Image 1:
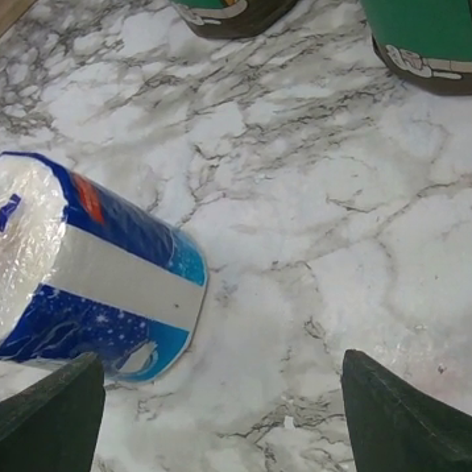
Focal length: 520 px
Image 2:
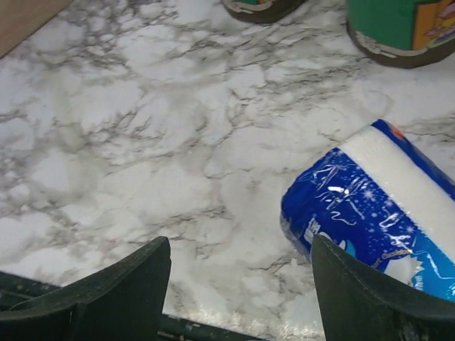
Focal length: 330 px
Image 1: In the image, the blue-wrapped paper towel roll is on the left.
